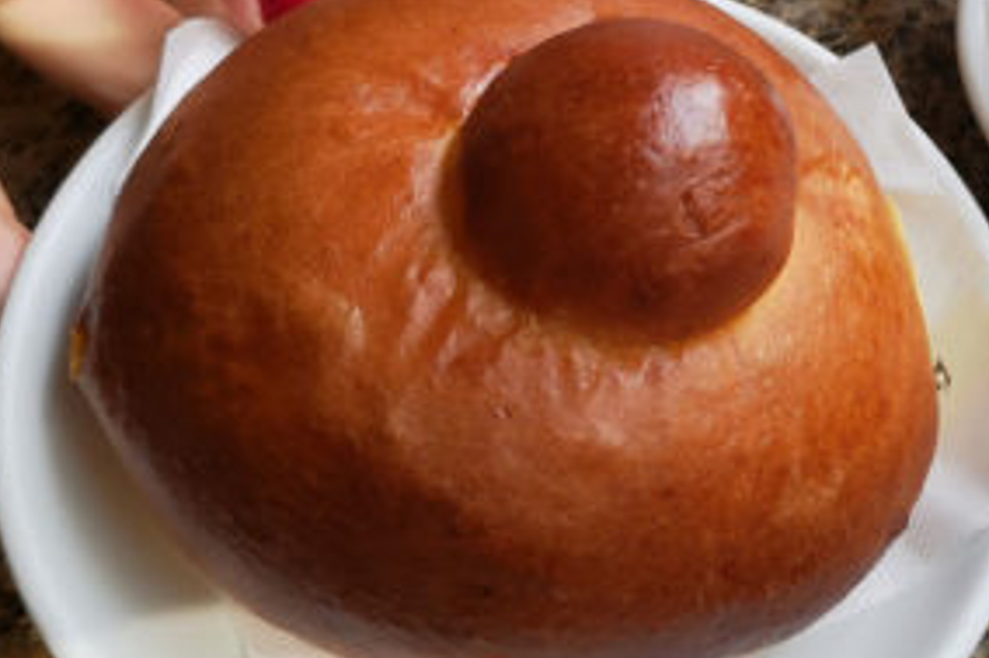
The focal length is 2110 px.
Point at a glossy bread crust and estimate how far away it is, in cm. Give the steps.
Position in the image: (482, 391)
Edge pixels: (113, 224), (914, 496)
Span in pixels = √((914 − 113)² + (496 − 224)²) = 846 px
Real span ≈ 10.4 cm
Distance from the camera = focal length × real span / span in pixels = 2110 × 10.4 / 846 = 25.9 cm
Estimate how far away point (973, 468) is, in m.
0.297
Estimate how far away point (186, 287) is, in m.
0.261
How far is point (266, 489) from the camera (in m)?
0.256
